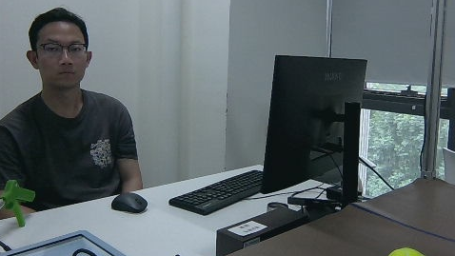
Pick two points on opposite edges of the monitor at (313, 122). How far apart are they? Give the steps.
True size ≈ 31.7 cm
Opposite edges: (310, 178), (318, 57)
Size in the image = √((318 − 310)² + (178 − 57)²) = 121 px
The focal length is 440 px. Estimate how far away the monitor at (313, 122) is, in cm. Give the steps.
Distance from the camera = focal length × true size / size in the image = 440 × 31.7 / 121 = 115.3 cm
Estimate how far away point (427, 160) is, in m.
1.269
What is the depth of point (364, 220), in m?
0.942
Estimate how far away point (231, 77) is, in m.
2.439
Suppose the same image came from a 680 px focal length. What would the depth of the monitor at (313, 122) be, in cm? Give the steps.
Distance from the camera = focal length × true size / size in the image = 680 × 31.7 / 121 = 178.1 cm
